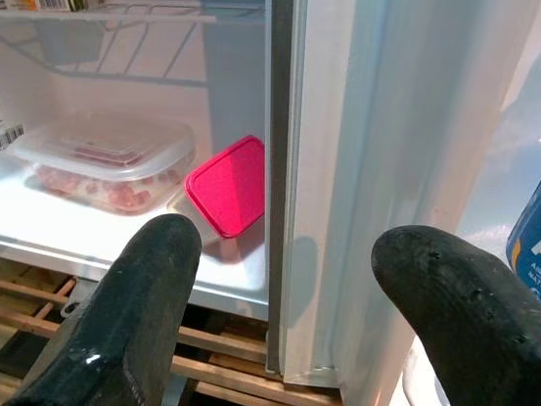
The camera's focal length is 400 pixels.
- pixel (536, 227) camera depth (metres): 0.132
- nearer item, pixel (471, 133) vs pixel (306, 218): pixel (471, 133)
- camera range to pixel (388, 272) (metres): 0.098
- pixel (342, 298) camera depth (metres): 0.200
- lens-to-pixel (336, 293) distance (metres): 0.206
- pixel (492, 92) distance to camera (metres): 0.092
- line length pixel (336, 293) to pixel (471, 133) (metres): 0.130
